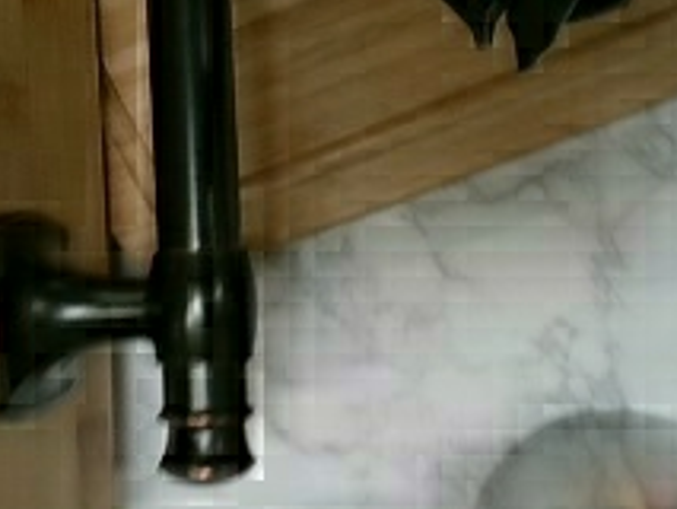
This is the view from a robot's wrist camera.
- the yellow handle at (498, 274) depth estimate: Not in this picture
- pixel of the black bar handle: (189, 84)
